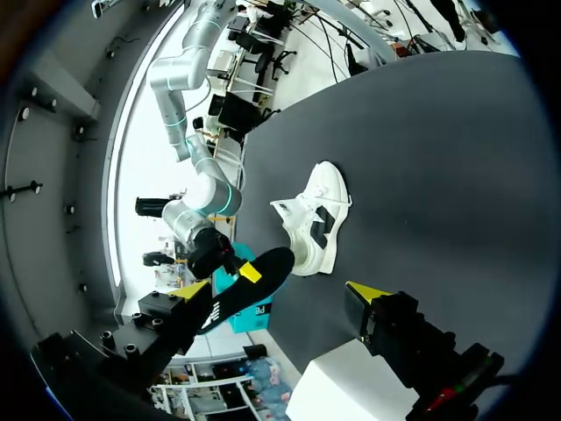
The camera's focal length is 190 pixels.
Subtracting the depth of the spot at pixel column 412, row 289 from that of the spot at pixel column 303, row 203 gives 0.162 metres.
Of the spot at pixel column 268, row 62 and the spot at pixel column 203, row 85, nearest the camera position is the spot at pixel column 268, row 62.
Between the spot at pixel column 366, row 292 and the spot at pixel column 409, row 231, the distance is 0.280 metres.
